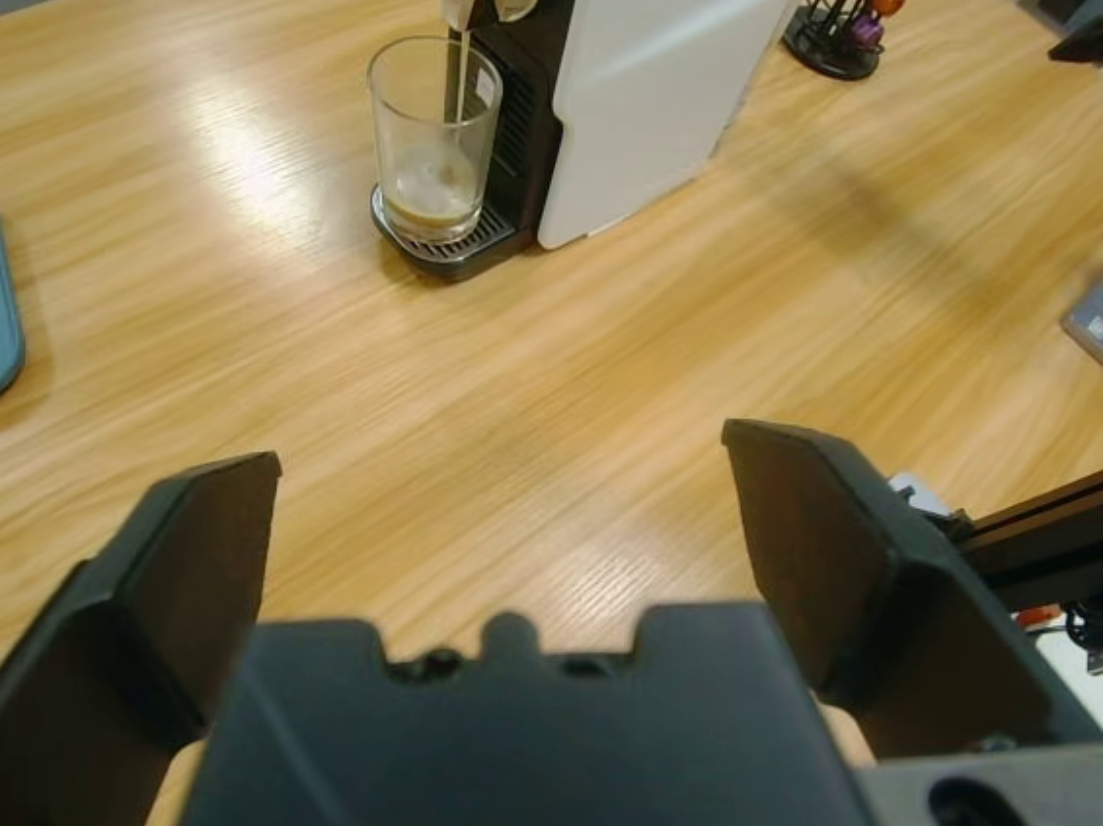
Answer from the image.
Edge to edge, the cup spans 2.5 inches.
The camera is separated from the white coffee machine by 12.5 inches.
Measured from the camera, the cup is 13.1 inches away.
